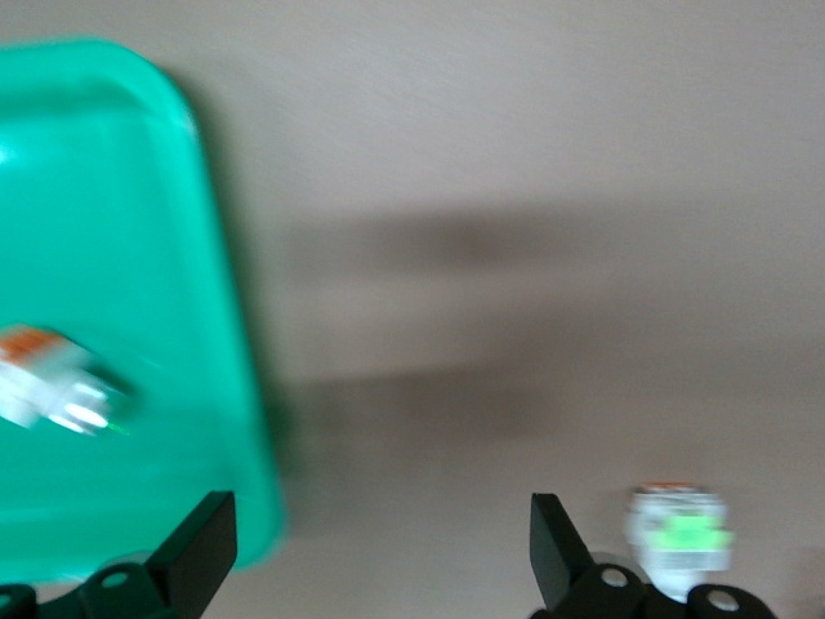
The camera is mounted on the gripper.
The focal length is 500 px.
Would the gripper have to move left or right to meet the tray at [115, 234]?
left
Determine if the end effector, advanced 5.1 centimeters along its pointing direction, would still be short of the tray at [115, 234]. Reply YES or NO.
YES
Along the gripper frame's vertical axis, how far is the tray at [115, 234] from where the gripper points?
up 9.5 centimeters
